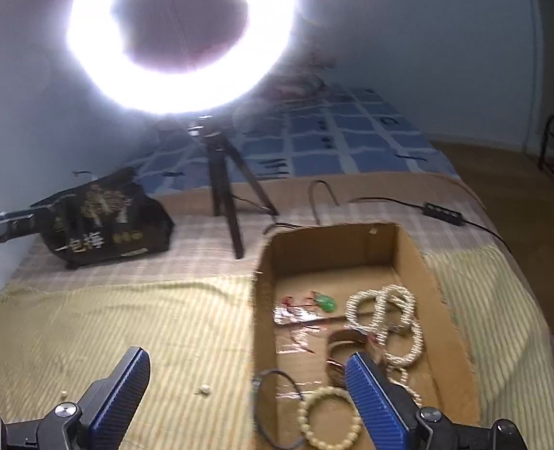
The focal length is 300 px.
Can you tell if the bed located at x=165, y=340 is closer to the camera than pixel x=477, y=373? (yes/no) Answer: No
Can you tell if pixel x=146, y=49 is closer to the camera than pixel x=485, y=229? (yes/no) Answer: Yes
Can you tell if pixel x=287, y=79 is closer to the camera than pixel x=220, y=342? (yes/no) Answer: No
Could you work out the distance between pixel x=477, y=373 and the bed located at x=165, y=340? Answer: Approx. 35.5 cm
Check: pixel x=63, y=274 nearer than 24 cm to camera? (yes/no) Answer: No
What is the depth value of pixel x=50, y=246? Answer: Approx. 42.6 cm
